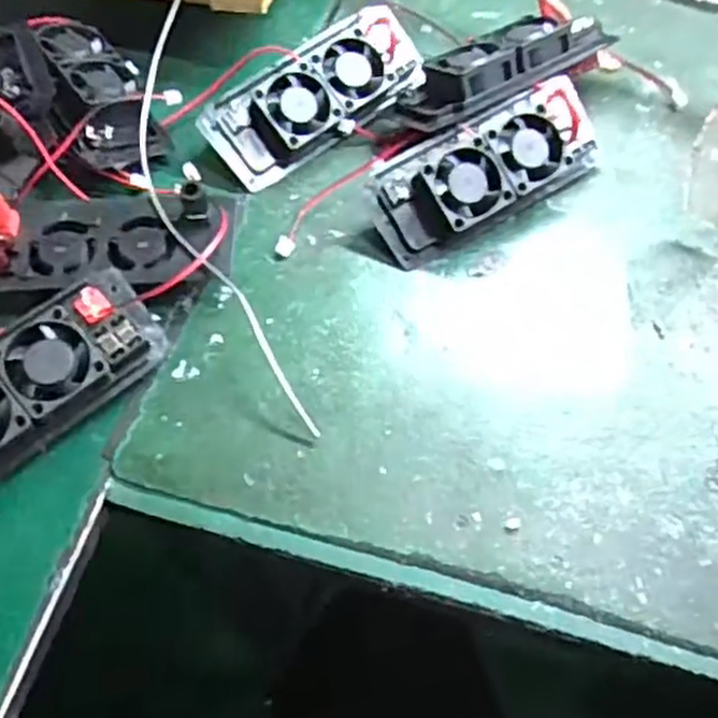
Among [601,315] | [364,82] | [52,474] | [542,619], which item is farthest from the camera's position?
[364,82]

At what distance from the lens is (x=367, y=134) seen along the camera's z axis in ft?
1.513

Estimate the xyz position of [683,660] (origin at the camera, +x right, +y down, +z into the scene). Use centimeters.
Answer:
(13.4, 12.5, 31.8)

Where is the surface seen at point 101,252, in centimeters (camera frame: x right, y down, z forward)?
(-13.6, -5.7, 40.7)

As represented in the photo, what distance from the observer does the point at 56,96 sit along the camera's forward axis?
430 millimetres

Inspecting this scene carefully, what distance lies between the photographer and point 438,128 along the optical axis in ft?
1.376

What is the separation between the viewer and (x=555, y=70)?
0.438m

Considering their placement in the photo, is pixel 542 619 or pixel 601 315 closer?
pixel 542 619

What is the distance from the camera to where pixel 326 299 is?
0.411 metres

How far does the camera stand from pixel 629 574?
13.17 inches

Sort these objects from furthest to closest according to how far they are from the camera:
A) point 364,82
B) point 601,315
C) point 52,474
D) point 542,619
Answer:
point 364,82, point 601,315, point 52,474, point 542,619

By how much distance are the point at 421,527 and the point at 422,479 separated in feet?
0.076

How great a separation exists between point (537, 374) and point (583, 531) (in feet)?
0.270

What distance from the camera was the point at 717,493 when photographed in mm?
349

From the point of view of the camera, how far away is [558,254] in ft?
1.392

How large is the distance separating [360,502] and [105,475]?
0.398ft

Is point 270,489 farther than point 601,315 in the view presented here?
No

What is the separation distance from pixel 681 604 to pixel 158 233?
1.014ft

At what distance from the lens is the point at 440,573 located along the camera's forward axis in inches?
13.31

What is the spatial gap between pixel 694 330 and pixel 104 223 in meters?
0.315

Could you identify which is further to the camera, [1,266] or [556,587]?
[1,266]

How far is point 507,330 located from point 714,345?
0.103m

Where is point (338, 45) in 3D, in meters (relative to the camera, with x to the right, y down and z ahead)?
(-0.012, -0.184, 0.452)
